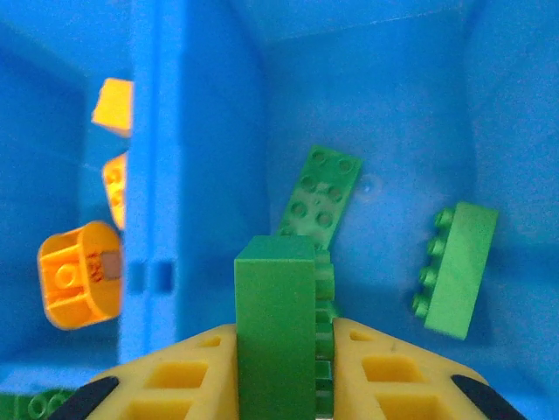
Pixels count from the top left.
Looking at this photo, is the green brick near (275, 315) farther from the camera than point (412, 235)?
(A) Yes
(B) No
B
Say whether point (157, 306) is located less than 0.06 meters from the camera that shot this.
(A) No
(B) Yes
A
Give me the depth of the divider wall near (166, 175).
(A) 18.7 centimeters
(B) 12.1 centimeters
B
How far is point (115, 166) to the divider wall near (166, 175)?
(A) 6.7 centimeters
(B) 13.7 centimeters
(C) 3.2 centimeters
B
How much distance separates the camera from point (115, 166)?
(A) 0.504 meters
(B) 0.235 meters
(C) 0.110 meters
B
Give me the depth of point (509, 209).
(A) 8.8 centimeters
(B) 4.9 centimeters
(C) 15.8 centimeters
C
